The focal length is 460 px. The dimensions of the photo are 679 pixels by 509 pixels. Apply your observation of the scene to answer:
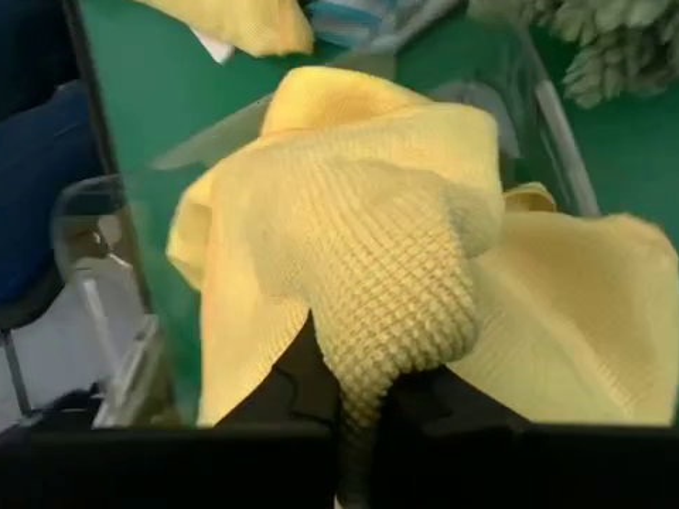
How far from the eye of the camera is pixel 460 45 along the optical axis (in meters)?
0.254

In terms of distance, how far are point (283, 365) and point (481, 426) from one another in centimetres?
3.1

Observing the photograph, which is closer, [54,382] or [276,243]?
[276,243]

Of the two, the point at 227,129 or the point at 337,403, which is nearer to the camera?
the point at 337,403

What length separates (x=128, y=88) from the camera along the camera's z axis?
346 millimetres

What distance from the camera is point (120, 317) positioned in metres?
0.361

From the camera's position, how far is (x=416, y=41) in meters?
0.262

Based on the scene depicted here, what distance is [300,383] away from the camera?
0.222 feet

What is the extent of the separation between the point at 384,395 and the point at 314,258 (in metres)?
0.031

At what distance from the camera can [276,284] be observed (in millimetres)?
106

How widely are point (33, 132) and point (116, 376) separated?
1.378 feet

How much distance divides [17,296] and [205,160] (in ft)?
1.811

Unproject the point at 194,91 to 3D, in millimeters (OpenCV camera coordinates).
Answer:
(-105, -118, 324)

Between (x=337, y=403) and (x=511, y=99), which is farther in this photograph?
(x=511, y=99)

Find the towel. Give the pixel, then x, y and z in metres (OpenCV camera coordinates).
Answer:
(418,269), at (0.013, 0.003, 0.081)

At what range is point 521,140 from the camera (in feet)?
0.820

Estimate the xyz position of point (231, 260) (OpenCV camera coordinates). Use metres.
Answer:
(-0.030, 0.002, 0.125)

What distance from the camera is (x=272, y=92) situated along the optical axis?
30.1 centimetres
